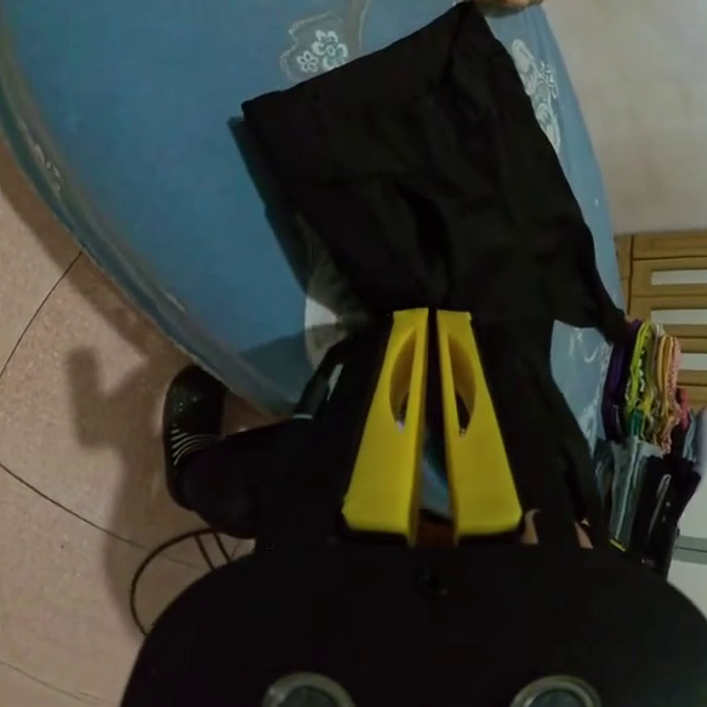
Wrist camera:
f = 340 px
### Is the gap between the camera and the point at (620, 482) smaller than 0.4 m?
no

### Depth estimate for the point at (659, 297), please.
It's 2.29 m away.

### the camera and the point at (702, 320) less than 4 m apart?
yes

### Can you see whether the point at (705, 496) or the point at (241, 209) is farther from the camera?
That's the point at (705, 496).

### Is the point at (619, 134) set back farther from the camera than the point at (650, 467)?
yes

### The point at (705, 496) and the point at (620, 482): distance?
About 1.42 m.

